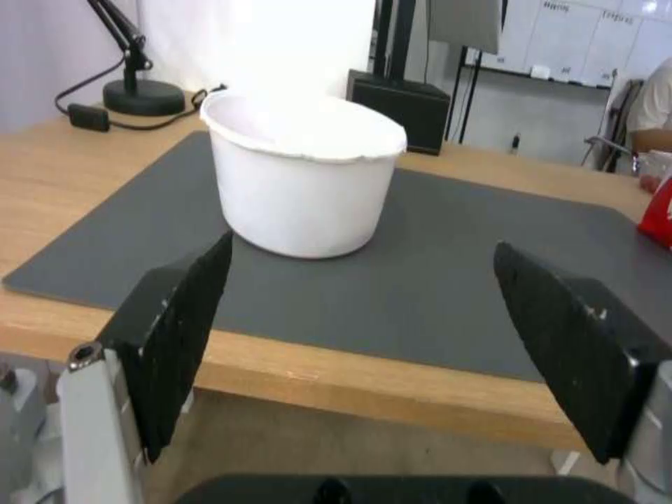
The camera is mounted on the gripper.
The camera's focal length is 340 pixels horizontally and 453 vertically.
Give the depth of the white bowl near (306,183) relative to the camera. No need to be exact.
32 centimetres
